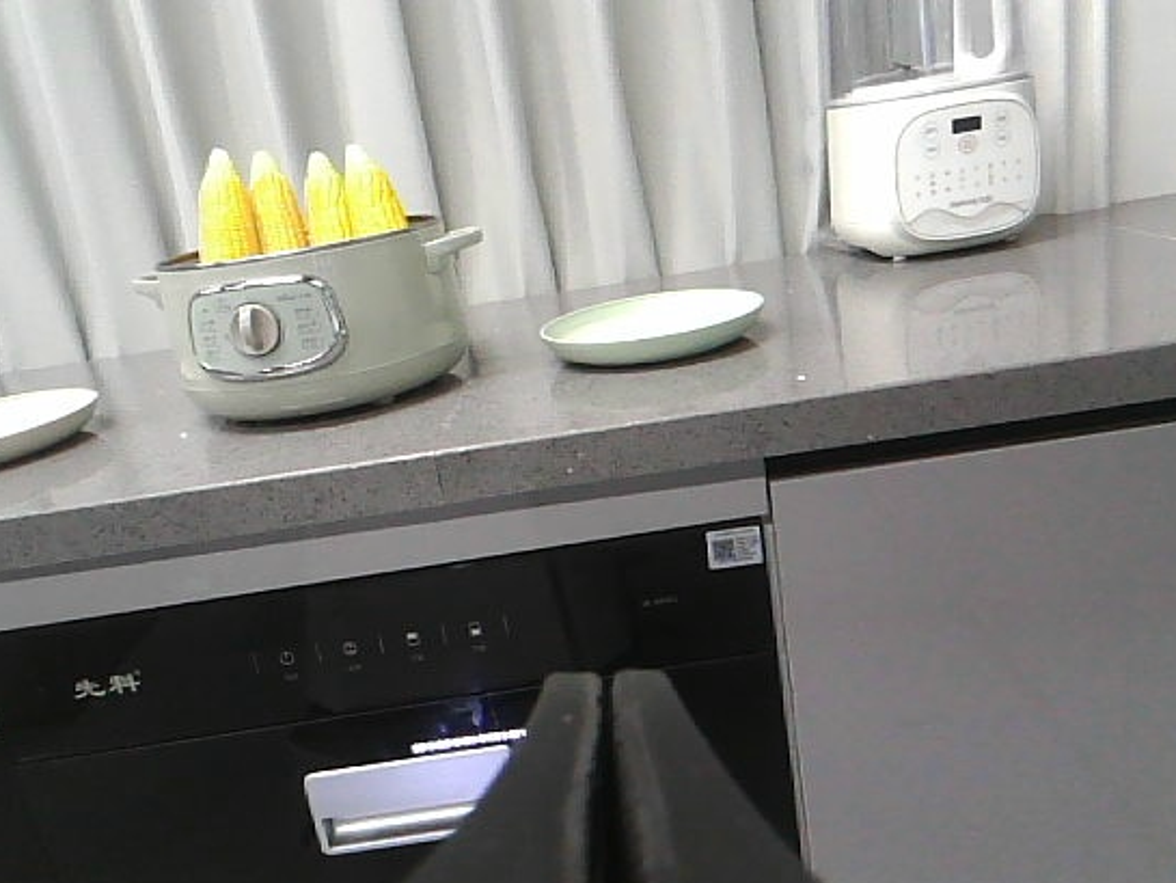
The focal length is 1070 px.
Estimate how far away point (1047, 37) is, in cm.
124.6
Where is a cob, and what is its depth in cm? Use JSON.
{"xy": [227, 227], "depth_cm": 93.8}
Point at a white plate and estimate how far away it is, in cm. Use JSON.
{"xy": [678, 314], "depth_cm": 101.2}
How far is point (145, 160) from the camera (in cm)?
131.2
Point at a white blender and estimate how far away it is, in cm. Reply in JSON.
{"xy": [933, 117], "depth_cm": 108.5}
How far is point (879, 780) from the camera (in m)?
0.851
